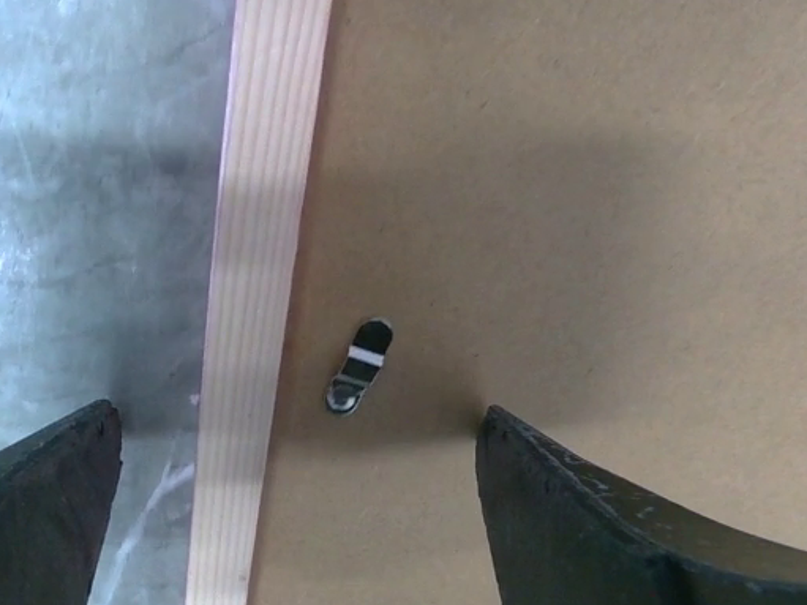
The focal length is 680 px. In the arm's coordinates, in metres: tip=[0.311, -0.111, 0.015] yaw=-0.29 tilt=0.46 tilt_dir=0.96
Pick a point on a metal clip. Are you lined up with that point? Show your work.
Metal clip: at (360, 368)
Where the gripper would land: (295, 406)
Gap right in the picture ≈ 0.015 m
Gap up in the picture ≈ 0.010 m
Picture right, in the arm's axes = (cos(yaw), sin(yaw)) = (cos(-0.29), sin(-0.29)) = (0.958, -0.286)
Picture up, in the arm's axes = (-sin(yaw), cos(yaw)) = (0.286, 0.958)
Move = gap right × picture right + gap up × picture up = 0.015 × (0.958, -0.286) + 0.010 × (0.286, 0.958) = (0.017, 0.005) m
New position = tip + move = (0.311, -0.111) + (0.017, 0.005) = (0.328, -0.106) m
Distance to move = √(0.017² + 0.005²) = 0.018 m
Lined up (within 0.02 m)? 0.018 < 0.02, so yes
